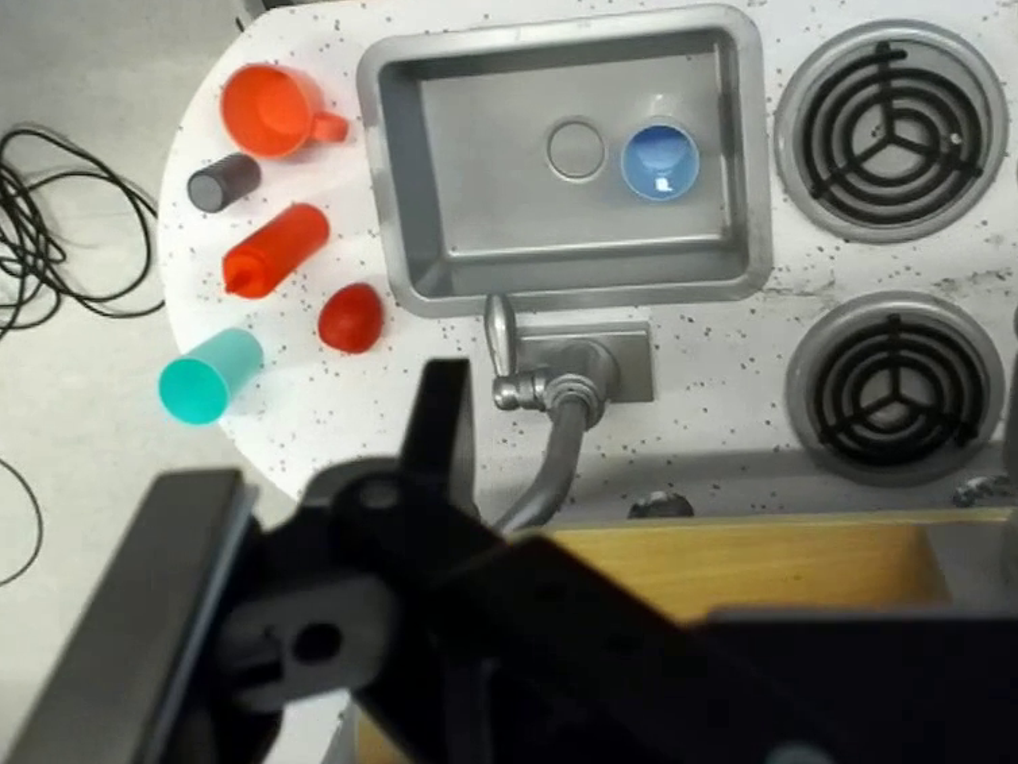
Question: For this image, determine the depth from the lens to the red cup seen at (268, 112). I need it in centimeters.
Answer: ~60.2 centimeters

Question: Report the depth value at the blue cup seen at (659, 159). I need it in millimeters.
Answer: ~602 millimeters

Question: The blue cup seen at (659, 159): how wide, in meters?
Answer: ~0.047 meters

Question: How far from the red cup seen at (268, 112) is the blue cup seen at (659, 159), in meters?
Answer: ~0.240 meters

